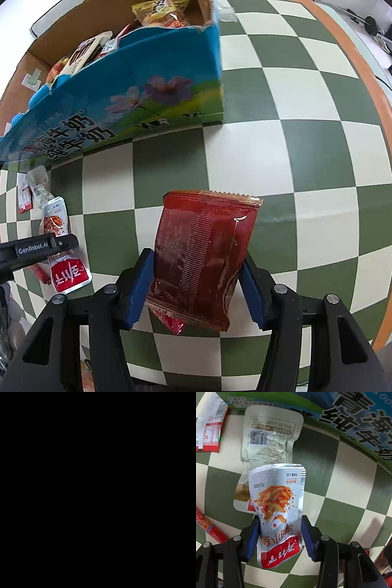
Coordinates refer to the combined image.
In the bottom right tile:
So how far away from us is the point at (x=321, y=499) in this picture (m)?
approx. 0.146 meters
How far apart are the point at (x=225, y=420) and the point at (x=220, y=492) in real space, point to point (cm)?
approx. 11.0 centimeters
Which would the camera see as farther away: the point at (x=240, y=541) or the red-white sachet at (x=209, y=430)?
the red-white sachet at (x=209, y=430)
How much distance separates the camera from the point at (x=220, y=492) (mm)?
approx. 127 millimeters
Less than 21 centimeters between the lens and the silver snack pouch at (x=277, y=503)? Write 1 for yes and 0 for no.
1
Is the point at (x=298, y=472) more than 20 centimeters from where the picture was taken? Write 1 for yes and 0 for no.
0
